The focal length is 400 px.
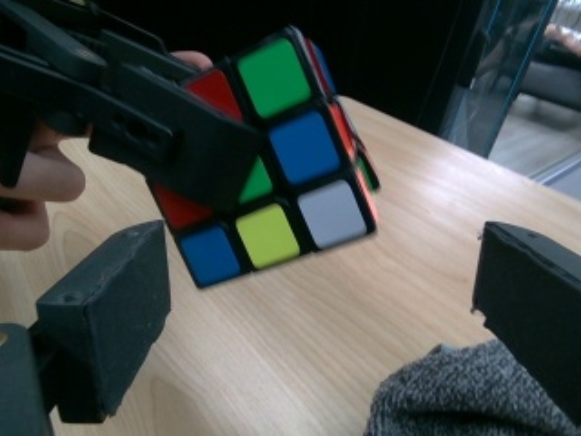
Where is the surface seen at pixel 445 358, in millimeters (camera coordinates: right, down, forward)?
(64, 58, 161)

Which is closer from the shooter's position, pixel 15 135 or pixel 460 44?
pixel 15 135

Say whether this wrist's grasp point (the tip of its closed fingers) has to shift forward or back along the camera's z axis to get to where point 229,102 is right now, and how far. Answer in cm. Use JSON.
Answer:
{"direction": "back", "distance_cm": 2.5}

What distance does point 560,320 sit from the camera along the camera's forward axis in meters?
0.085

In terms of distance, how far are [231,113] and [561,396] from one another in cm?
9.4

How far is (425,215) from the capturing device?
37.3 centimetres

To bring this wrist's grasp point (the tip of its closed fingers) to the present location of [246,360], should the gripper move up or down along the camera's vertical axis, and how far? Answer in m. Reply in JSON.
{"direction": "down", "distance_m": 0.073}

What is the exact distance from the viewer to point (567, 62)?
254.6 cm

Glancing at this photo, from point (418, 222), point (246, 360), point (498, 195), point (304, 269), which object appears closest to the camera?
point (246, 360)

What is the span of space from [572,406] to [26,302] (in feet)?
0.874

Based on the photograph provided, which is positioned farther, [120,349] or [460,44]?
[460,44]

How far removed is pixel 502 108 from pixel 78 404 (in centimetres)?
195.9

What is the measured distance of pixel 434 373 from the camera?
0.519ft

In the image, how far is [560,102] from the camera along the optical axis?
2.581 m

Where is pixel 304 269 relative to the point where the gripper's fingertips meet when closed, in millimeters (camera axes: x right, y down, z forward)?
(1, 31, 177)

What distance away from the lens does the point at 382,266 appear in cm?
30.3

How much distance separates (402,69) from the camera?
1352mm

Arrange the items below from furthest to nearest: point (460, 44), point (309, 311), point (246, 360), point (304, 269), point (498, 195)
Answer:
point (460, 44) > point (498, 195) > point (304, 269) > point (309, 311) > point (246, 360)

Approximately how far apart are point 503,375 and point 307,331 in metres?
0.117

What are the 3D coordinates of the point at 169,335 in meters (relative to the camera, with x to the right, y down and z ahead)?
(-0.070, 0.068, 0.228)

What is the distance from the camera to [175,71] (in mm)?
161

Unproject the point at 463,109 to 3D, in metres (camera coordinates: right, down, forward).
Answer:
(0.676, -0.421, 1.534)

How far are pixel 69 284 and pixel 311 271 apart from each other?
21.9cm

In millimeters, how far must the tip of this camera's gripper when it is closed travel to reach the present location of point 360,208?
27

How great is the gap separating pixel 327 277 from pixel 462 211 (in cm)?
18.1

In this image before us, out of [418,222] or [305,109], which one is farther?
[418,222]

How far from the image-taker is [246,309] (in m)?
0.251
